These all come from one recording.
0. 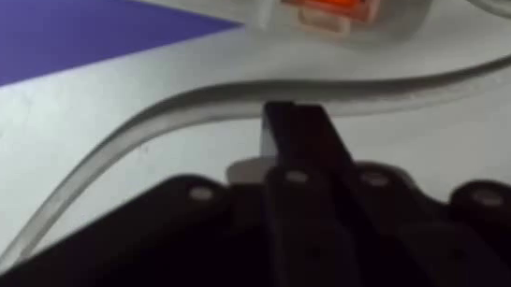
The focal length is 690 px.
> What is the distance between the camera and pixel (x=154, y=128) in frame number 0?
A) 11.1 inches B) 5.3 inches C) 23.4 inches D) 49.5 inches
A) 11.1 inches
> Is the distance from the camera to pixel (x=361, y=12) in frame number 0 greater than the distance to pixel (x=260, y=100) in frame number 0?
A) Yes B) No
B) No
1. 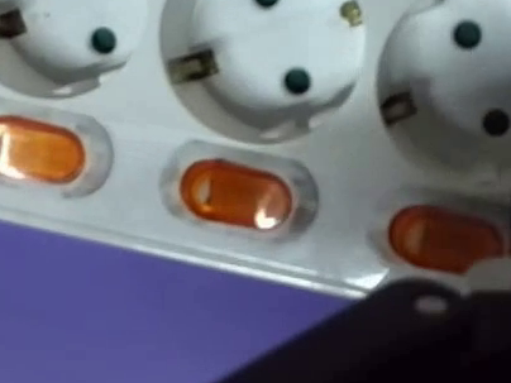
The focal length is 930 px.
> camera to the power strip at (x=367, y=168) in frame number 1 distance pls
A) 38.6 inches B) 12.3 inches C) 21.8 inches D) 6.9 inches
D) 6.9 inches
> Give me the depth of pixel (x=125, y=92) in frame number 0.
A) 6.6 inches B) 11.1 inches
B) 11.1 inches
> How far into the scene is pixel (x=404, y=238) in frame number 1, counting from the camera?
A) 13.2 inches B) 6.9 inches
B) 6.9 inches
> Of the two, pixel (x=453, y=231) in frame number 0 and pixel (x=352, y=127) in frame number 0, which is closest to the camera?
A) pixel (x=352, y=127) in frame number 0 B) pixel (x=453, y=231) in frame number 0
B) pixel (x=453, y=231) in frame number 0
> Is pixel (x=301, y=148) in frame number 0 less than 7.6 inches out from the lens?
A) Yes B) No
A) Yes
